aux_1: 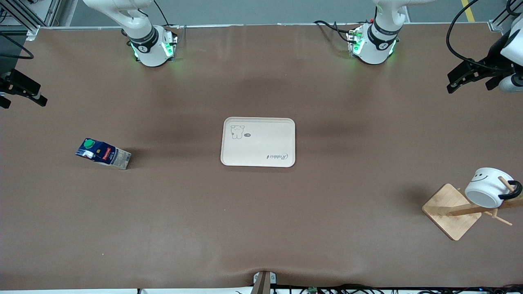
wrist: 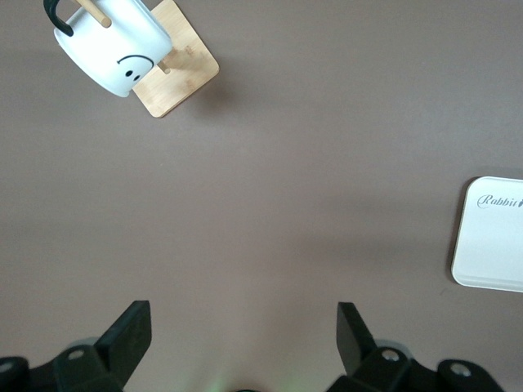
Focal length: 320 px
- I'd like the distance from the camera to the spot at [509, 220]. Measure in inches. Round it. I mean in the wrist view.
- Approx. 24 inches.
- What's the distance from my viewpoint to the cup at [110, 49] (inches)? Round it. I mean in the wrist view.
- Approx. 12 inches.
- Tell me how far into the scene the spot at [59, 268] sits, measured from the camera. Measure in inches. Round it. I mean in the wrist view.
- Approx. 26 inches.
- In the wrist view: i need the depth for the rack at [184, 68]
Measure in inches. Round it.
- Approx. 23 inches.
